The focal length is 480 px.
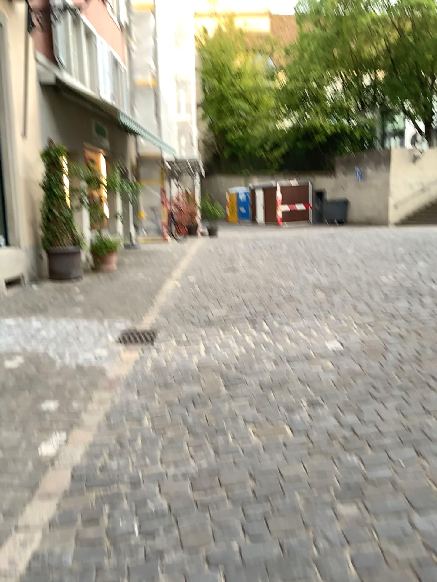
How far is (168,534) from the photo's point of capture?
82.4 inches

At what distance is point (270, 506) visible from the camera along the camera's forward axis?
222cm

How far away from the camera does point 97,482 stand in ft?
8.23

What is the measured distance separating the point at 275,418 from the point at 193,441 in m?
0.55

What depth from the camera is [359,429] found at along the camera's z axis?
2.81 meters

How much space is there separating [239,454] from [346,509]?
0.68 metres

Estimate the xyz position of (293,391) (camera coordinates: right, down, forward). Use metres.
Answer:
(0.52, 0.72, 3.42)

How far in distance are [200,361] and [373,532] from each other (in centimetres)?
232

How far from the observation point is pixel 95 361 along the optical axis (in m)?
4.18

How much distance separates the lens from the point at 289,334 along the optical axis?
4.73 metres

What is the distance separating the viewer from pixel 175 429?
9.82 ft

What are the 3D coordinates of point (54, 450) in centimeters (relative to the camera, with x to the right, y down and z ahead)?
(-95, 93, 280)

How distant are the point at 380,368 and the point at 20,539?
8.70ft

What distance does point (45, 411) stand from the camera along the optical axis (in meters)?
3.27

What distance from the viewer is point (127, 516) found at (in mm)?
2236

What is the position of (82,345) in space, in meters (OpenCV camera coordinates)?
(-1.28, 0.53, 4.52)

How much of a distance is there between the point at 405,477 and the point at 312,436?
22.7 inches
